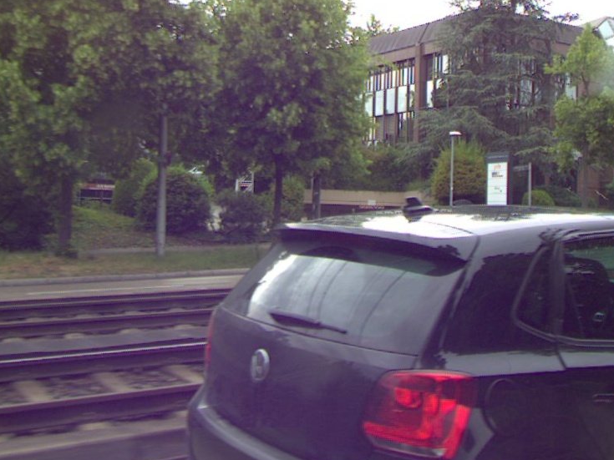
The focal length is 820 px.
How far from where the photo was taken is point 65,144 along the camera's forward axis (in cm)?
1790

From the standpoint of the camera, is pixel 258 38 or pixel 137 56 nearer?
pixel 137 56

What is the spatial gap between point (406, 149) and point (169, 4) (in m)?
33.1

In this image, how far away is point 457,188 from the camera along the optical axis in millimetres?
39602

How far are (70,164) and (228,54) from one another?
6.56 meters

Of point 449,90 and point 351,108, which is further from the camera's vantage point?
point 449,90

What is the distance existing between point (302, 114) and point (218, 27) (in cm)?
367

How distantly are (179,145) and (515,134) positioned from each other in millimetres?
24000

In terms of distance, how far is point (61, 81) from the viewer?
18279 millimetres

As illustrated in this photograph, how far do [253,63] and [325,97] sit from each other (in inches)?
86.1

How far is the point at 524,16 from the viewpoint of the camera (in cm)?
4245

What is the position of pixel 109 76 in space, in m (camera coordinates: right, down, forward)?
(-4.52, -3.38, 18.39)

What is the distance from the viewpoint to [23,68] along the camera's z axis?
1854cm

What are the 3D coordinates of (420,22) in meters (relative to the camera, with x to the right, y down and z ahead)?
(7.14, -12.70, 52.23)

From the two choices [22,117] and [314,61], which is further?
[314,61]

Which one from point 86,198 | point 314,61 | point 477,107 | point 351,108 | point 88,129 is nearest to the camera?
point 88,129

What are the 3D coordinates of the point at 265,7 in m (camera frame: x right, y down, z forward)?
(-1.18, -5.92, 22.53)

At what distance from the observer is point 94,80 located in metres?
18.1

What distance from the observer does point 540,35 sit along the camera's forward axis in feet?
150

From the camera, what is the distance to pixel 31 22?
1793cm

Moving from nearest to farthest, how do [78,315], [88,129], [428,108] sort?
[78,315], [88,129], [428,108]

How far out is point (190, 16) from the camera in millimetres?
18383

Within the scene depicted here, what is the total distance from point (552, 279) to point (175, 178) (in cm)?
2552
